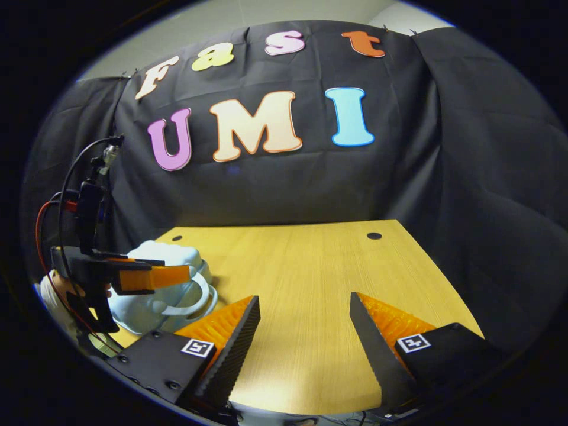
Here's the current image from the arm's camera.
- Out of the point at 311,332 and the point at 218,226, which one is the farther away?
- the point at 218,226
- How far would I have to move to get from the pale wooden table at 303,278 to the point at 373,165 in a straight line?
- around 588 mm
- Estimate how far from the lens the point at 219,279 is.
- around 499 mm
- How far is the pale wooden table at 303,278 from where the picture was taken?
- around 474 mm
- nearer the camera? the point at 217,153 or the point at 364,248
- the point at 364,248
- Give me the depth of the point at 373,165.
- around 714 mm
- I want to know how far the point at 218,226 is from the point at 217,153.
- around 391 mm
